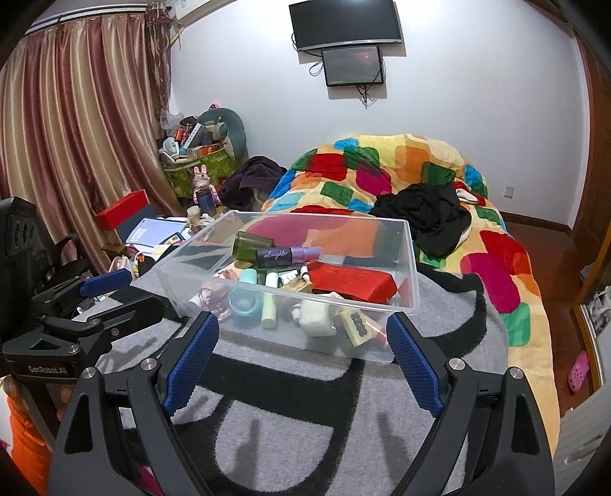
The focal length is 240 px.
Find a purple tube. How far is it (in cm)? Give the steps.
Location: (285, 255)
Edges: (256, 259), (321, 252)
Size in the image = √((321 - 256)² + (259 - 252)²) = 65 px
Physical size ≈ 8.7 cm
Distance = focal length · physical size / size in the image = 240 · 8.7 / 65 = 32.1 cm
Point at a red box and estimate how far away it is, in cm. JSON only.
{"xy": [113, 216], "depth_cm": 86.7}
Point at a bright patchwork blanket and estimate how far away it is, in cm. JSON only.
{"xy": [342, 176], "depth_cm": 80.2}
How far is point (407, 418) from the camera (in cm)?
13.9
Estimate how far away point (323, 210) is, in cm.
61.1
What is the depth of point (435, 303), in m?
0.236
